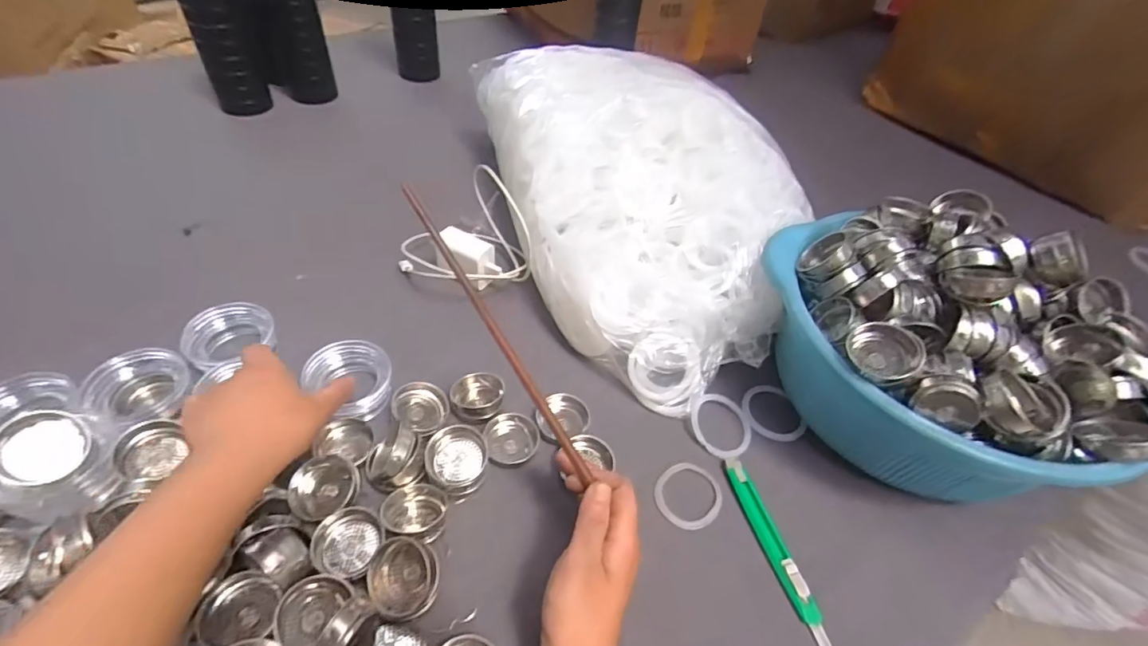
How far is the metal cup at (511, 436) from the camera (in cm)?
42.5
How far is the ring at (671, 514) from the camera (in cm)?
41.3
